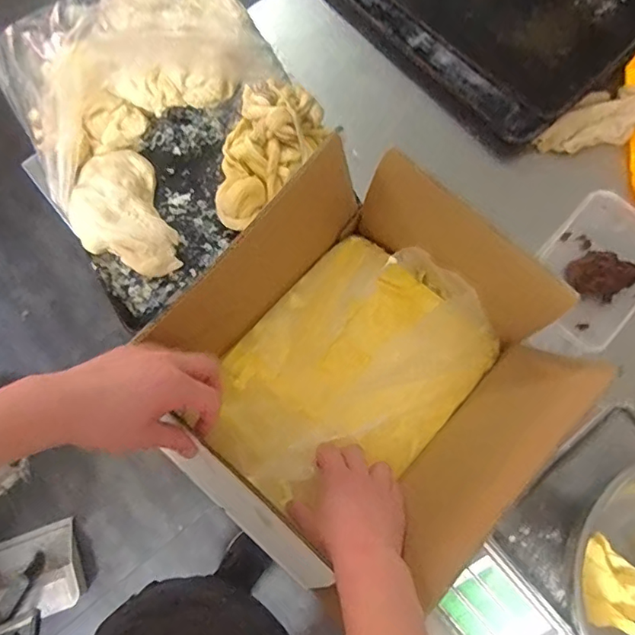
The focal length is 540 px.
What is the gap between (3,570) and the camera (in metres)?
1.362

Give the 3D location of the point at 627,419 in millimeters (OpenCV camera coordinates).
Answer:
(382, 130, 691)

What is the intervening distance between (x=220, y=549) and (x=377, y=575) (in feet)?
3.909

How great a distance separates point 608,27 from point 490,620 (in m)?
0.909

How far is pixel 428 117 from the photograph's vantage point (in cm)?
94.4

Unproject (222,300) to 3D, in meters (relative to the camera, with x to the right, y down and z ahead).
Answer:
(-0.105, -0.017, 0.587)

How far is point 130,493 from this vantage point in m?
1.534

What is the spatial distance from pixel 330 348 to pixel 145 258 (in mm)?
340

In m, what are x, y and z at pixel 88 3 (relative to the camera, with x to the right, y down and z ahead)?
(-0.398, -0.536, 0.963)

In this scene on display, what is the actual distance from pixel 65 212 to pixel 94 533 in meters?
1.061

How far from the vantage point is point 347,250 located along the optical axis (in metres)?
0.723

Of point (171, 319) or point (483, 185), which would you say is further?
point (483, 185)

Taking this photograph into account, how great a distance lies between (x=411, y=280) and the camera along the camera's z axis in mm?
713

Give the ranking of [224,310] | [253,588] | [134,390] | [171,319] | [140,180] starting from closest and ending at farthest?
1. [134,390]
2. [171,319]
3. [224,310]
4. [140,180]
5. [253,588]

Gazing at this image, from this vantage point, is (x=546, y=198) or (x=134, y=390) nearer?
(x=134, y=390)

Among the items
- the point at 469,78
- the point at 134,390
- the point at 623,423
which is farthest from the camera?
the point at 469,78

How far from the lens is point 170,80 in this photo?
0.888 m

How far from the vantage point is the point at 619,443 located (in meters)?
0.689

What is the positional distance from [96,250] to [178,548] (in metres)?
1.039

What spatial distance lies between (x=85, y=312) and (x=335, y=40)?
1.169 meters

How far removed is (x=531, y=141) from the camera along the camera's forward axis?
0.921 meters

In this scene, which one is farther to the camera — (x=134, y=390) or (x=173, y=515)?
(x=173, y=515)

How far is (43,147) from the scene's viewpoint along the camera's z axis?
2.795 ft
